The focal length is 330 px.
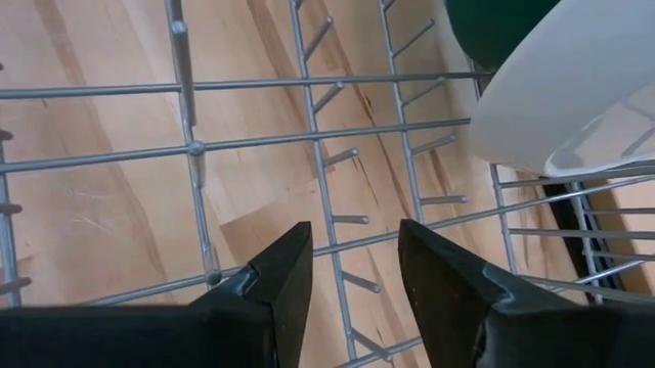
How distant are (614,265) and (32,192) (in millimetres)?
470

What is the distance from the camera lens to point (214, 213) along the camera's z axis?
0.693ft

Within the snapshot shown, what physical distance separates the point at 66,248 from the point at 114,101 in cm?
8.8

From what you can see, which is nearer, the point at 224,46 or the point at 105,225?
the point at 105,225

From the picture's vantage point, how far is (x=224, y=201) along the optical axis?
0.214 m

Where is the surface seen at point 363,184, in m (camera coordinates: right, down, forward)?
(0.026, 0.000, 0.248)

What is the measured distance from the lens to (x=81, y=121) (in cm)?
19.1

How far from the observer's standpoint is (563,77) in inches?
4.58

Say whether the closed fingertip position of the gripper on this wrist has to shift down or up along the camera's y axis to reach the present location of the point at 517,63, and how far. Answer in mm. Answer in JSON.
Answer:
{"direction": "up", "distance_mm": 63}

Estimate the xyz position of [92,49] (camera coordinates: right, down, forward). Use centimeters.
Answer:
(-14.0, -8.0, 19.7)

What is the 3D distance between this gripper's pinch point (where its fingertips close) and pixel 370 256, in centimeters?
14.0

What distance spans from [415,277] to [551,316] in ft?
0.160

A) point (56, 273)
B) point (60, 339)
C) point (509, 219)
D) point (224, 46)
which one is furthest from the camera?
point (509, 219)

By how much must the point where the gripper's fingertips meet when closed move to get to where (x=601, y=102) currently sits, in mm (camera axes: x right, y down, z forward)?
(84, -47, 6)

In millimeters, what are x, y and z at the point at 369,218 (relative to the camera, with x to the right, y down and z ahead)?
(30, 25, 247)

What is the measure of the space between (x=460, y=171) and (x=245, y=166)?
0.175 meters

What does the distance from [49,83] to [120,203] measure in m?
0.078

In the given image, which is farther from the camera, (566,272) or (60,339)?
(566,272)

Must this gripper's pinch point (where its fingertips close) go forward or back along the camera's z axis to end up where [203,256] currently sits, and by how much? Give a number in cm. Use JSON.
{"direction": "forward", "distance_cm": 9.4}

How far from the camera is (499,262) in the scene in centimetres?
28.4

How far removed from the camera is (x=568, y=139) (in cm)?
13.5

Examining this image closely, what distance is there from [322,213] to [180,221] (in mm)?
92

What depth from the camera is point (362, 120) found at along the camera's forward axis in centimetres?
25.3

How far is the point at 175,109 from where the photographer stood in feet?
0.687

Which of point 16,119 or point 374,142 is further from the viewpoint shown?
point 374,142

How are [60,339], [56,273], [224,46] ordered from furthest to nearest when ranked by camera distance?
1. [224,46]
2. [56,273]
3. [60,339]

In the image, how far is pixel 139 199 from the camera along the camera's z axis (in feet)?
0.648
